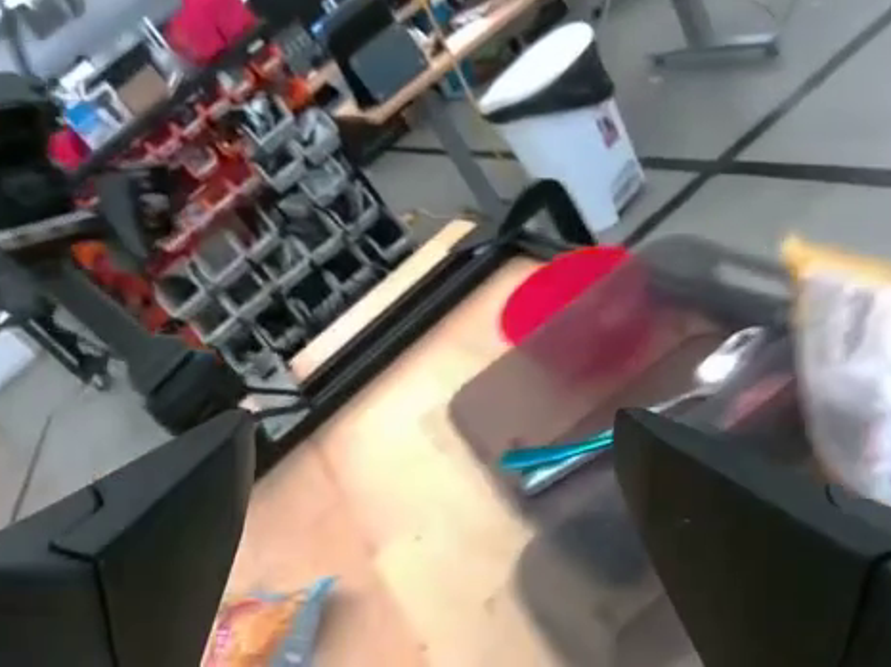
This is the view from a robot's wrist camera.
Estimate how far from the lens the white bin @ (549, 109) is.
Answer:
196.7 centimeters
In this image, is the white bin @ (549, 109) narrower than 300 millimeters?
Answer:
no
